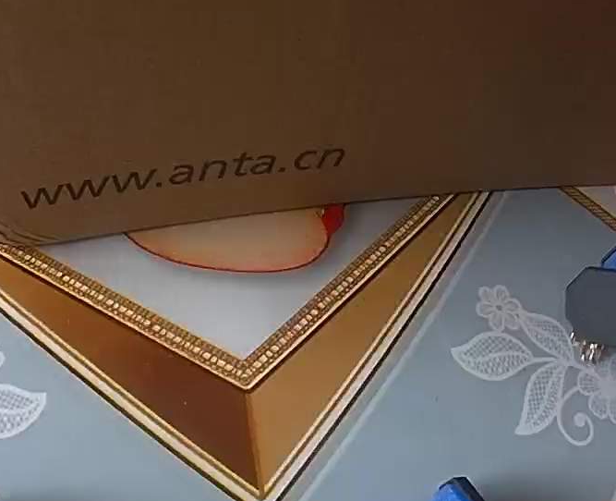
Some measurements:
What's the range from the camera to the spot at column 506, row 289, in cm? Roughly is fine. 15
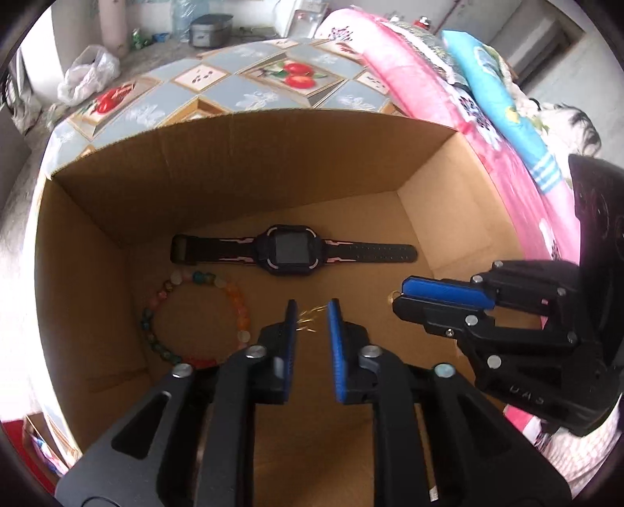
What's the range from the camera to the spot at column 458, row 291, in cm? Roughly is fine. 12
